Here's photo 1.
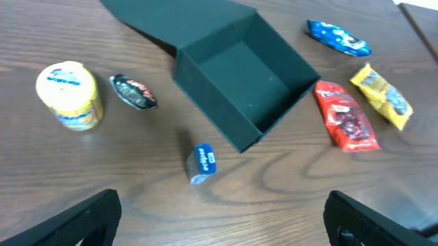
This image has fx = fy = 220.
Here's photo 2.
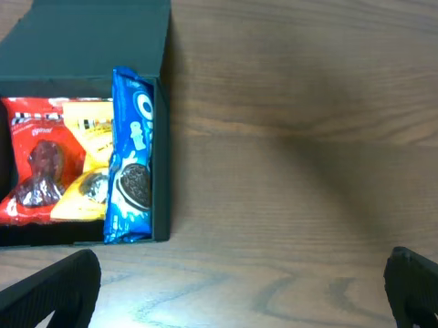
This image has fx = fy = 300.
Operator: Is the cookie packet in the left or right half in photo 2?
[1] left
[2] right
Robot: [1] left
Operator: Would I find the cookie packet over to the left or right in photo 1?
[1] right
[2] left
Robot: [1] right
